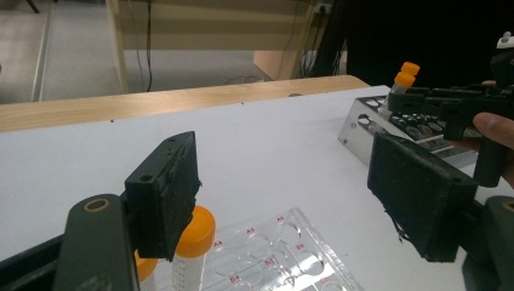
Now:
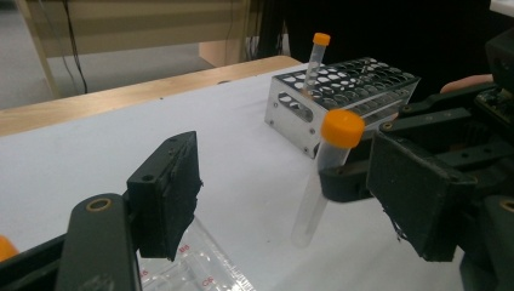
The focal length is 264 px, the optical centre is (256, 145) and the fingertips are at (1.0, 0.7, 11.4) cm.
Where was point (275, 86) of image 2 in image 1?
[357, 108]
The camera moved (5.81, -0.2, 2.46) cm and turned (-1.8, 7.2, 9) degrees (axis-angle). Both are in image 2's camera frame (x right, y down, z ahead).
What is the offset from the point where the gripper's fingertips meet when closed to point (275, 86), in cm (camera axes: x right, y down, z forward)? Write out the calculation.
Same point in image 1: (357, 108)
Lens distortion: small
Corrected for the turn = (357, 108) rotated by (1.8, -7.2, -9) degrees = (314, 89)
Disparity in x = 314 - 275 = 39 px
Pixels from centre = 314 - 256 = 58 px
Depth = (focal length × move right - pixels from centre × move ahead) / disparity = (264 × 5.81 - 58 × 2.46) / 39 = (1533.84 - 142.68) / 39 = 1391.16 / 39 = 35.7 cm
Right of the camera = (x - centre x) × depth / focal length = (275 - 256) × 35.7 / 264 = 2.6 cm
Down from the camera = (y - centre y) × depth / focal length = (86 - 145) × 35.7 / 264 = -8.0 cm
From the fingertips = (right, down, depth) - fingertips = (2.6, -8.0, 35.7) - (1.0, 0.7, 11.4) = (1.6, -8.7, 24.3) cm
Between the fingers? no
